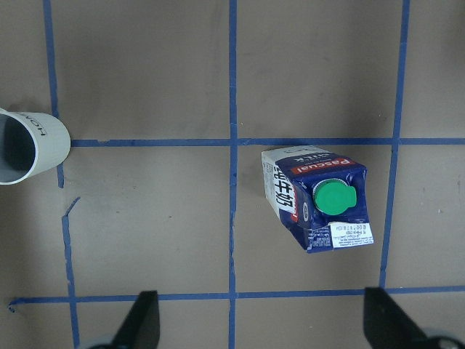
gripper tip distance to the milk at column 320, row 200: 6 inches
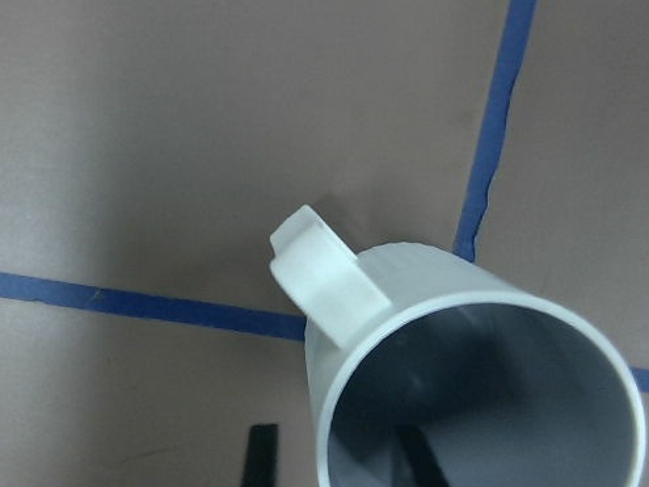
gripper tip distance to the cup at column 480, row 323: 4 inches
